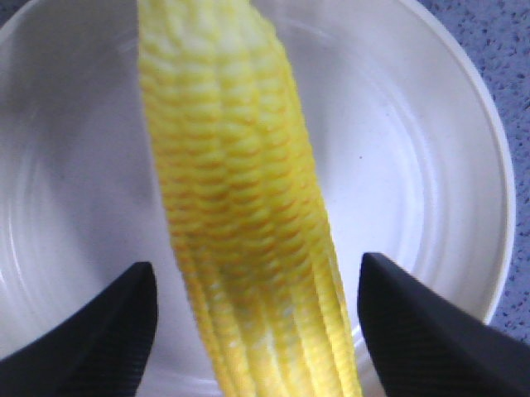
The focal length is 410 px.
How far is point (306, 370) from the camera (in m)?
0.113
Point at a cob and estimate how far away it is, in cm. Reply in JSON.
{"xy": [234, 163], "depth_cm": 9.4}
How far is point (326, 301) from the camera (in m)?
0.115
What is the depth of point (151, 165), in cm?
15.3
